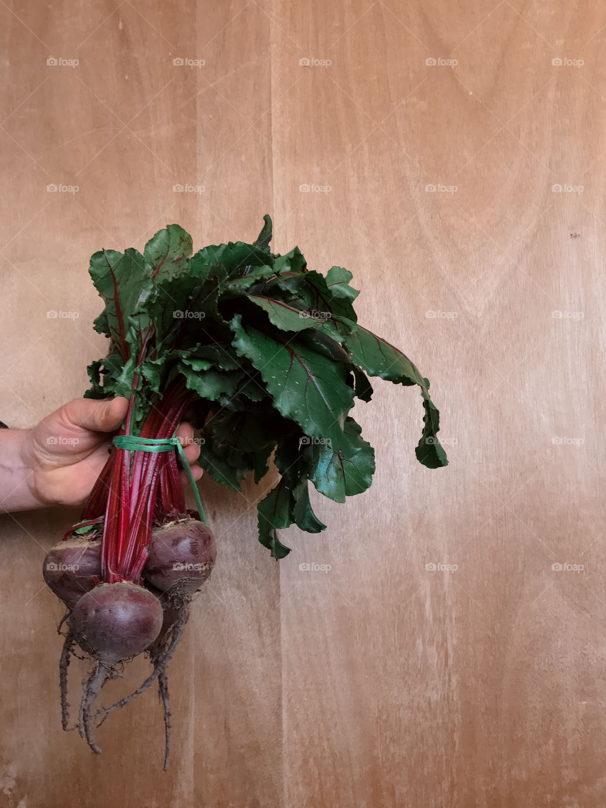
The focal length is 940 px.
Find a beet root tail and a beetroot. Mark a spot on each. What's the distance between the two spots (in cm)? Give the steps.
Beet root tail: pixel (89, 701), depth ≈ 77.9 cm
Beetroot: pixel (110, 636), depth ≈ 74.2 cm
Gap across the image ≈ 6.8 cm
Depth gap = 77.9 − 74.2 = 3.7 cm
Distance = √(gap across the image² + depth gap²) = √(6.8² + 3.7²) = 7.7 cm
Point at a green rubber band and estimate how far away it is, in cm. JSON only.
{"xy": [161, 447], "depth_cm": 81.6}
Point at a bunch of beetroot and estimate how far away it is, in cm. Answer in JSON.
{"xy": [242, 409], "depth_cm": 82.4}
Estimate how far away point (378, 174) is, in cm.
103.7
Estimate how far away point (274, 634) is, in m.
0.98
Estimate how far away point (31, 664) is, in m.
0.96
